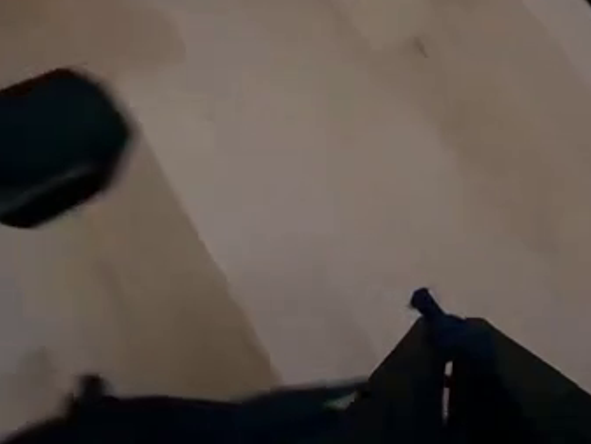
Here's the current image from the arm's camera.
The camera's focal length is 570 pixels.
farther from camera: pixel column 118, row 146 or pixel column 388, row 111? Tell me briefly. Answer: pixel column 388, row 111
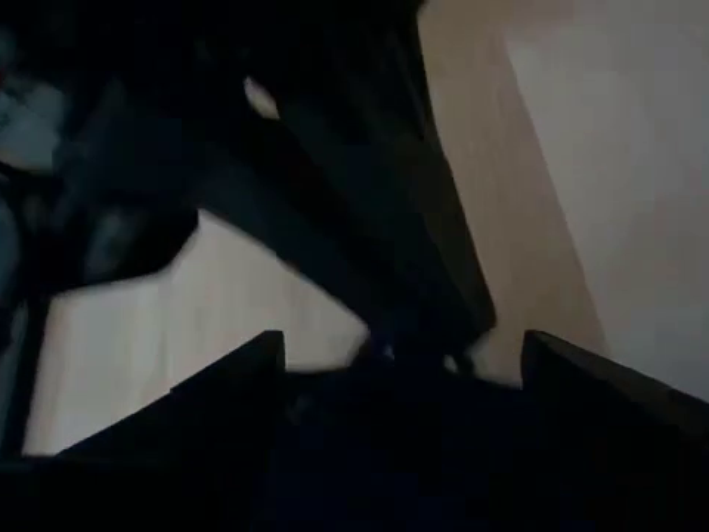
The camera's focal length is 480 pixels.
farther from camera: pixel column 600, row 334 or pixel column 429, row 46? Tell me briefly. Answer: pixel column 429, row 46
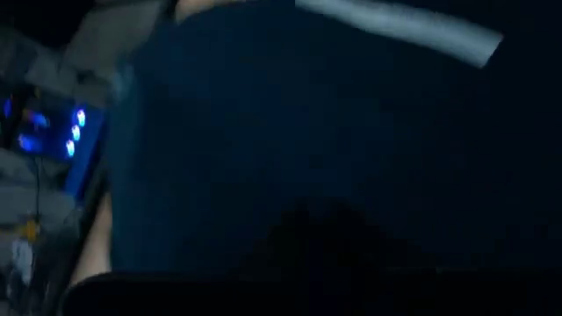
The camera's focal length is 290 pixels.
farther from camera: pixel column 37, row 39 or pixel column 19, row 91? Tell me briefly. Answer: pixel column 37, row 39
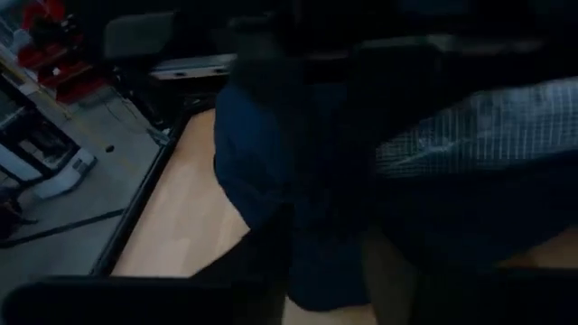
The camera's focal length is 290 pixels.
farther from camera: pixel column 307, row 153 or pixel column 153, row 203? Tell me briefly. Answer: pixel column 153, row 203
